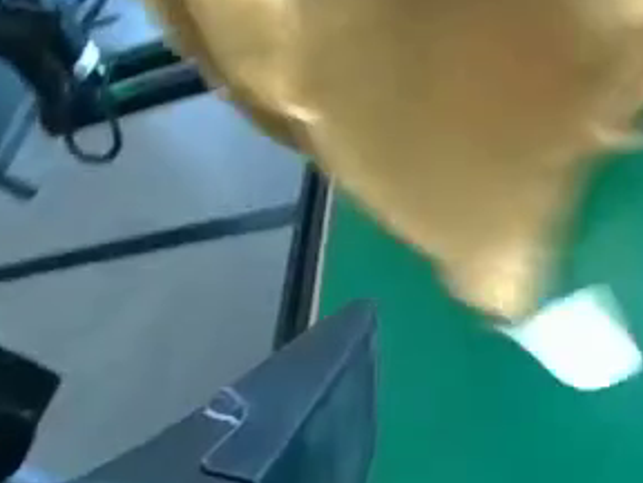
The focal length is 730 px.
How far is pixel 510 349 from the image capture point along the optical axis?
13.40 inches

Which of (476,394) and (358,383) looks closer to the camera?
(358,383)

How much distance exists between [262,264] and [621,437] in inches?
55.18

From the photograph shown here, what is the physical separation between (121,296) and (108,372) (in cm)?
20.9

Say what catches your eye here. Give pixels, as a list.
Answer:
- towel (420, 39)

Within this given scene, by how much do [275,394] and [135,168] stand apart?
7.074 ft

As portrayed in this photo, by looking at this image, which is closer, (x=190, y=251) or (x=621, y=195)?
(x=621, y=195)

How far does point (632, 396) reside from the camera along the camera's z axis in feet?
0.975

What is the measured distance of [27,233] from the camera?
2.191m

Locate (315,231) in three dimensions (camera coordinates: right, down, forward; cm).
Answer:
(-0.1, -0.6, 45.3)

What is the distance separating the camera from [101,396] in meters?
1.639

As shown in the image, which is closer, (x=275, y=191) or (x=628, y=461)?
(x=628, y=461)

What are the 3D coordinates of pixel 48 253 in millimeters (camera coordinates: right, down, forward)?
(-699, 30, 2080)

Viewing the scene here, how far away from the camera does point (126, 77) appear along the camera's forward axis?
2.138 ft

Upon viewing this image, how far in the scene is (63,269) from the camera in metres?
1.997

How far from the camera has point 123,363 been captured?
1.671m

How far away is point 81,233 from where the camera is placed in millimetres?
2071

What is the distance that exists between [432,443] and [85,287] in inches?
66.64
